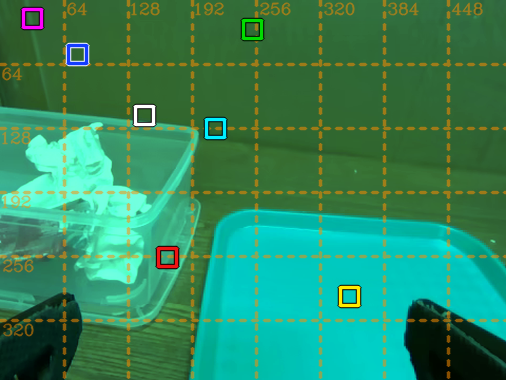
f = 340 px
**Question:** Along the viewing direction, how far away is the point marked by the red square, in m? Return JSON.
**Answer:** {"answer_m": 0.325}

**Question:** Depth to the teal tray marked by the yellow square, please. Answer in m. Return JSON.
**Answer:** {"answer_m": 0.326}

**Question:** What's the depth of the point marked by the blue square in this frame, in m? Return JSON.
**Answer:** {"answer_m": 0.566}

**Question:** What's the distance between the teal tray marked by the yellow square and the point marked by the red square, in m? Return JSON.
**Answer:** {"answer_m": 0.176}

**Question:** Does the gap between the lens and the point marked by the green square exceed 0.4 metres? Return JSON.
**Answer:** {"answer": true}

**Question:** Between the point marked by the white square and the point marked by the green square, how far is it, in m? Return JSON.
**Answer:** {"answer_m": 0.240}

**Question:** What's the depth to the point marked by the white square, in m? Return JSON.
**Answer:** {"answer_m": 0.611}

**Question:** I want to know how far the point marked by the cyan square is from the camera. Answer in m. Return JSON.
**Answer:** {"answer_m": 0.609}

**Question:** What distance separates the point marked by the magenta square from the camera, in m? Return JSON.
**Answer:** {"answer_m": 0.544}

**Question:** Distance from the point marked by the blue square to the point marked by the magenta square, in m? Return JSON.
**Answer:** {"answer_m": 0.085}

